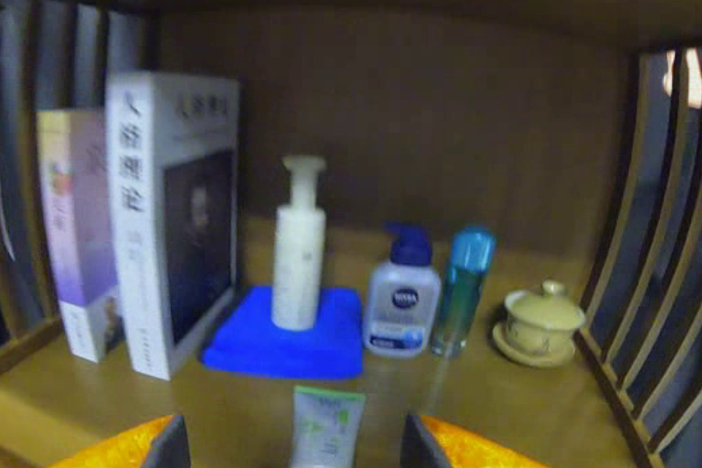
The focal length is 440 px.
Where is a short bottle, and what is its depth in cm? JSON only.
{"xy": [404, 290], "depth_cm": 35.7}
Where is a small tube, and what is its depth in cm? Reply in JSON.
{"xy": [321, 455], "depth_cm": 21.9}
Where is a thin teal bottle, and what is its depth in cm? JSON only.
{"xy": [464, 289], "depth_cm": 35.8}
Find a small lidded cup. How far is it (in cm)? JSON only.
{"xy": [542, 316], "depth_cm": 35.5}
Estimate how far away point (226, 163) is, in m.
0.419
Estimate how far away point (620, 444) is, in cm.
25.0
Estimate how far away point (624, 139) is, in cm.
35.6
